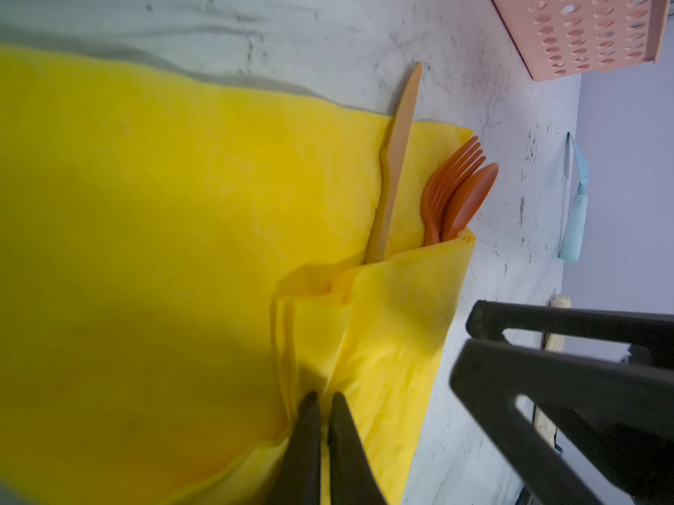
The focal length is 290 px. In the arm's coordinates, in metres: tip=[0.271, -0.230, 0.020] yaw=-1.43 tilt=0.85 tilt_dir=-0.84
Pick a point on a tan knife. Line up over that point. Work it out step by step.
Tan knife: at (392, 153)
Where the gripper would land: (322, 410)
Error right in the picture ≈ 0.037 m
Error up in the picture ≈ 0.087 m
Picture right, in the arm's axes = (cos(yaw), sin(yaw)) = (cos(-1.43), sin(-1.43)) = (0.140, -0.990)
Picture up, in the arm's axes = (-sin(yaw), cos(yaw)) = (0.990, 0.140)
Move = error right · picture right + error up · picture up = 0.037 · (0.140, -0.990) + 0.087 · (0.990, 0.140) = (0.091, -0.024) m
Goal = tip + move = (0.271, -0.230) + (0.091, -0.024) = (0.362, -0.254) m
Distance to move = √(0.091² + (-0.024)²) = 0.094 m
Lined up before the move (within 0.02 m)? 0.094 ≥ 0.02, so no
